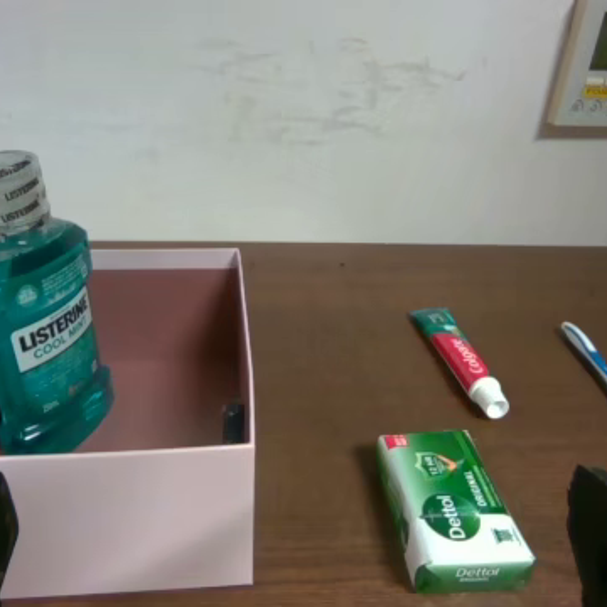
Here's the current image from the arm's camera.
[request] Pretend the robot grabs the mouthwash bottle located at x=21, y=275 and brings it to the soap box located at x=462, y=542. Does the gripper carry it left or right in the frame?
(A) left
(B) right
[reply] B
[request] From the viewpoint of the camera, is the toothpaste tube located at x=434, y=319 to the right or left of the mouthwash bottle?
(A) left
(B) right
[reply] B
[request] Tell me whether the mouthwash bottle has to head closer to the camera or farther from the camera to reach the toothpaste tube.
(A) farther
(B) closer
[reply] A
[request] With respect to the picture, does the mouthwash bottle head down or up to reach the soap box located at x=462, y=542?
(A) up
(B) down
[reply] B
[request] From the toothpaste tube, which vertical direction in the image leads to the soap box located at x=462, y=542? Choose up or down.
(A) up
(B) down
[reply] B
